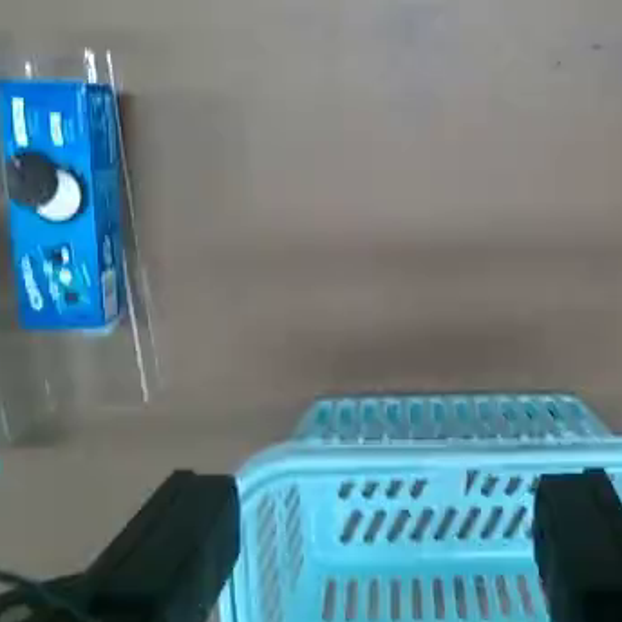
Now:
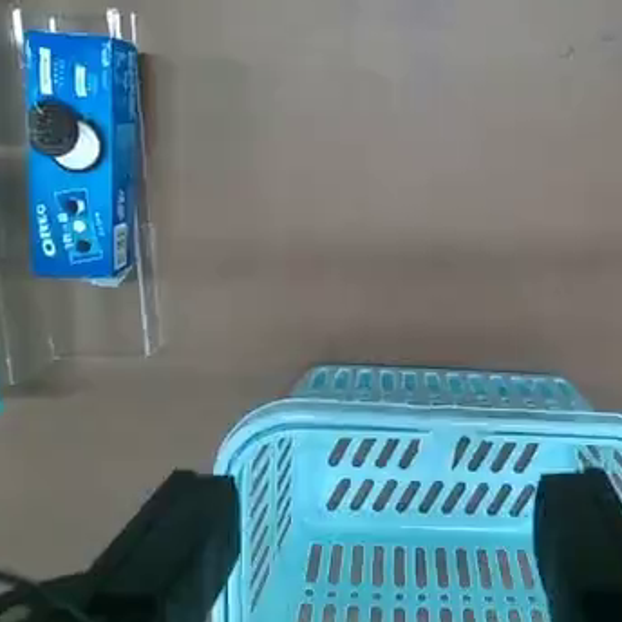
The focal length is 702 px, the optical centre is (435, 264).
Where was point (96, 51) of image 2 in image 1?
[70, 98]
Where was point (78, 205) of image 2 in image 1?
[63, 256]
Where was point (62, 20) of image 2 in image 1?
[37, 65]
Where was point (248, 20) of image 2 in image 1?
[226, 52]
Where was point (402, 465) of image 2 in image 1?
[413, 494]
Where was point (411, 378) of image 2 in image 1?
[416, 408]
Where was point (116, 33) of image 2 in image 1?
[92, 75]
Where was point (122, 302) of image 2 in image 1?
[115, 350]
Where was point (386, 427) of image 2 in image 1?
[392, 468]
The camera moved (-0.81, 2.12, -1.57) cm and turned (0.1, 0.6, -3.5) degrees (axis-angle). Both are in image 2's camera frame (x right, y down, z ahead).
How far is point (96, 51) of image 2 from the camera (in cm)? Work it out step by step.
Match in image 1: (70, 98)
Lens distortion: small
Without the rotation = (70, 98) rotated by (-0.1, -0.6, 3.5) degrees = (72, 76)
Parallax in y = 76 − 51 = 25 px
Pixels from centre = 76 − 264 = -188 px
Depth = (focal length × move down − pixels from centre × move ahead) / parallax = (702 × 2.12 − (-188) × (-1.57)) / 25 = (1488.24 − 295.16) / 25 = 1193.08 / 25 = 47.7 cm
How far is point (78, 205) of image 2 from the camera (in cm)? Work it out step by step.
Match in image 1: (63, 256)
Lens distortion: small
Without the rotation = (63, 256) rotated by (-0.1, -0.6, 3.5) degrees = (55, 234)
Parallax in y = 234 − 205 = 29 px
Pixels from centre = 234 − 264 = -30 px
Depth = (focal length × move down − pixels from centre × move ahead) / parallax = (702 × 2.12 − (-30) × (-1.57)) / 29 = (1488.24 − 47.1) / 29 = 1441.14 / 29 = 49.7 cm
